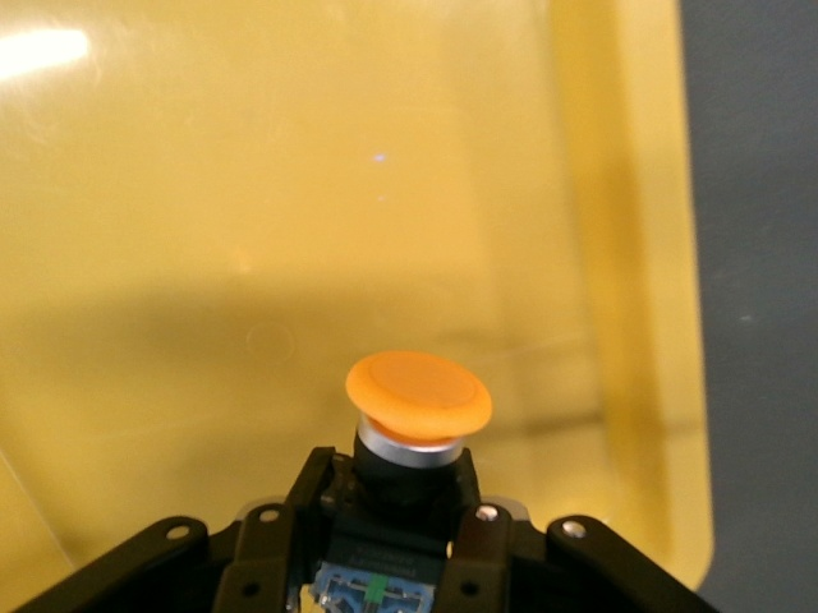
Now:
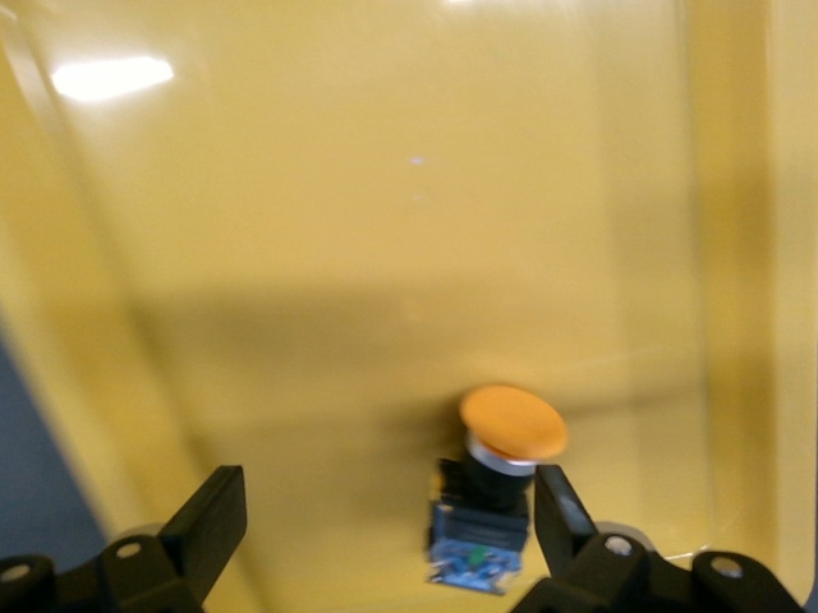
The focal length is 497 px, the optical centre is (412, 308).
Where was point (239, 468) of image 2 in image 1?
on the gripper
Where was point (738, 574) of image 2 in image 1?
on the gripper
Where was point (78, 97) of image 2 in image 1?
out of view
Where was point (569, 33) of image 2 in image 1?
out of view
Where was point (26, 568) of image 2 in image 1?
on the gripper
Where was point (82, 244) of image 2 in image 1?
out of view
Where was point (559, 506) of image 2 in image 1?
on the gripper
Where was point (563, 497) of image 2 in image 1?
on the gripper
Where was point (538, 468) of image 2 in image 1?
on the gripper
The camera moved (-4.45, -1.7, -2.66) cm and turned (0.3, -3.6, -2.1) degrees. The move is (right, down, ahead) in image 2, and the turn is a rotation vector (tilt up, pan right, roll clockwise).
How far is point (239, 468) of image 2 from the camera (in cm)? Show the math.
In image 1: it moves with the camera, so can't triangulate
Depth ≈ 14.8 cm
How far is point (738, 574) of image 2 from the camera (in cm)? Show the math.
In image 1: it moves with the camera, so can't triangulate
Depth ≈ 9.2 cm
